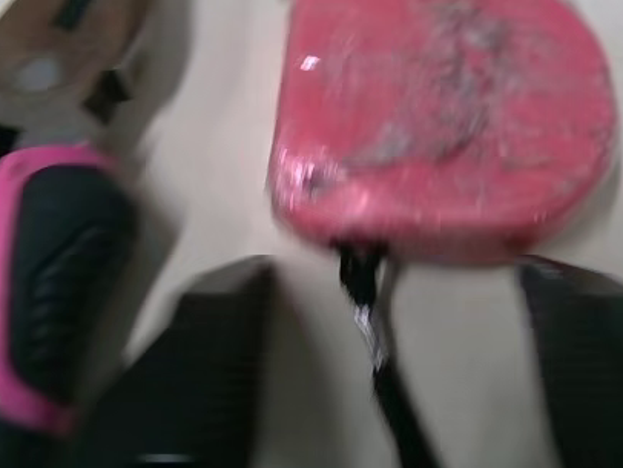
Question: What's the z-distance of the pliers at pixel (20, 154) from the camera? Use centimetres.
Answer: 9.4 centimetres

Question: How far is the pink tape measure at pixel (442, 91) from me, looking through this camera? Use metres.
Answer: 0.102 metres

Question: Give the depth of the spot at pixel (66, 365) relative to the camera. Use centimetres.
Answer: 8.5 centimetres

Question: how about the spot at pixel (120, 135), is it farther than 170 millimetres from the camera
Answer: no

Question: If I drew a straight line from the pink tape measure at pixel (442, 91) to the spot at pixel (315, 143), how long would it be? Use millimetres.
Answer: 24 millimetres

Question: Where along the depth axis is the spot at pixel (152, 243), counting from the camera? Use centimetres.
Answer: 10.7 centimetres

